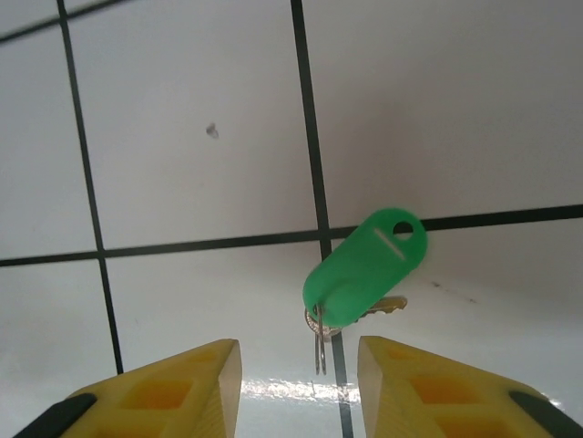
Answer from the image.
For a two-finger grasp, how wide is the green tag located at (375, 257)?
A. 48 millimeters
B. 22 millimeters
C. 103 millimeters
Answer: B. 22 millimeters
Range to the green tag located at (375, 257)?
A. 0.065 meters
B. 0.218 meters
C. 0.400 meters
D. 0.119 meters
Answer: D. 0.119 meters
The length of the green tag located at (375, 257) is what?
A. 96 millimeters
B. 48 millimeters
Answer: B. 48 millimeters
